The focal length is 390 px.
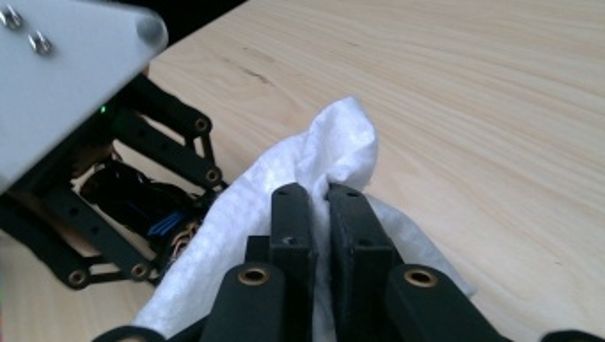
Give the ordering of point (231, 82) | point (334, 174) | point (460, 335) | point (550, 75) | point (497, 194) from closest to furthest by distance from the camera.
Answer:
point (460, 335) < point (334, 174) < point (497, 194) < point (550, 75) < point (231, 82)

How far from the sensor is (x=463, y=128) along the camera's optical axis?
9.72 inches

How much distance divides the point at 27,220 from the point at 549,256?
21.5cm

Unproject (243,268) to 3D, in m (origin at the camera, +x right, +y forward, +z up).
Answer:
(-0.011, 0.069, -0.018)

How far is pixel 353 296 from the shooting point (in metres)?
0.074

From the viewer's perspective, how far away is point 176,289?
3.20 inches

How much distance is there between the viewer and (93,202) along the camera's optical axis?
18.3cm

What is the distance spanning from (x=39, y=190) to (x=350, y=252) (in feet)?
0.400

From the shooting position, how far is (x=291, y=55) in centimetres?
37.6

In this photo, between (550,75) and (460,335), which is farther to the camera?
(550,75)

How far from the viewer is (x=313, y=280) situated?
0.075 metres

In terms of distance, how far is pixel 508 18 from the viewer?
0.320m

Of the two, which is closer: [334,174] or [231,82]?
[334,174]

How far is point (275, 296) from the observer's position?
0.201ft

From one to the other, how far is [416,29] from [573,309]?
259mm

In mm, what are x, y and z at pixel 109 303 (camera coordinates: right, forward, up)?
(-116, 220, -80)

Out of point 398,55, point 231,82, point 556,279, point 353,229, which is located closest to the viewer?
point 353,229

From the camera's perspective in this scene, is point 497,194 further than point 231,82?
No

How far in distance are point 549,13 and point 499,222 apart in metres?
0.207

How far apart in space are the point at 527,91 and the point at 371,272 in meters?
0.234

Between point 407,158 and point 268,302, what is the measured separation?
19.7 cm

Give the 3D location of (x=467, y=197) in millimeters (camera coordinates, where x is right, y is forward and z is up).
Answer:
(87, 210, -14)

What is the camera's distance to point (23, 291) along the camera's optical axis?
0.805 ft
